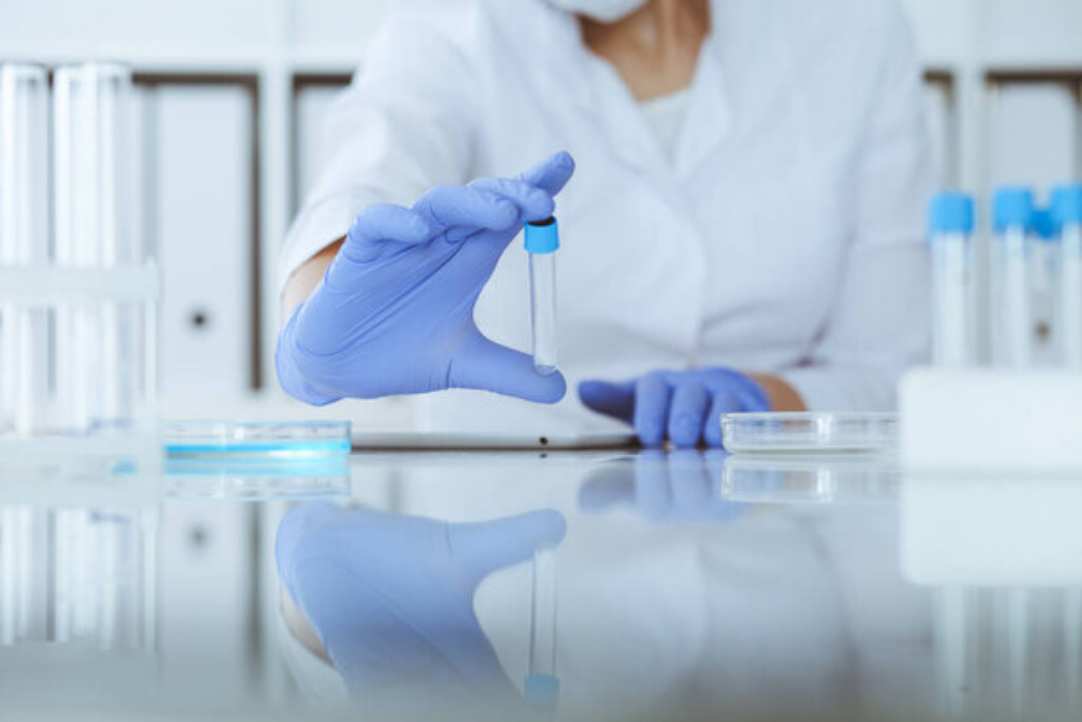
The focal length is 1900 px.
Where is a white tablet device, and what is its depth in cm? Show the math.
Position in the image: (491, 441)
Edge pixels: (354, 441), (635, 441)
Size in pixels = 635 − 354 = 281 px
Real size ≈ 15.2 cm
Depth = focal length × real size ÷ size in pixels = 1900 × 15.2 ÷ 281 = 102.8 cm
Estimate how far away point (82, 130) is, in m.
0.832
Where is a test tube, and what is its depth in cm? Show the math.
Position in the image: (94, 240)
Edge pixels: (91, 64), (98, 421)
Size in pixels = √((98 − 91)² + (421 − 64)²) = 357 px
Real size ≈ 15.1 cm
Depth = focal length × real size ÷ size in pixels = 1900 × 15.1 ÷ 357 = 80.4 cm
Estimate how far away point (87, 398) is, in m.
0.789
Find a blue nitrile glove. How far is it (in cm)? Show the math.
Position in the image: (419, 298)
Edge pixels: (296, 396), (574, 168)
Size in pixels = √((574 − 296)² + (396 − 168)²) = 360 px
Real size ≈ 18.3 cm
Depth = focal length × real size ÷ size in pixels = 1900 × 18.3 ÷ 360 = 96.6 cm
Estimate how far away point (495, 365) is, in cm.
98.2
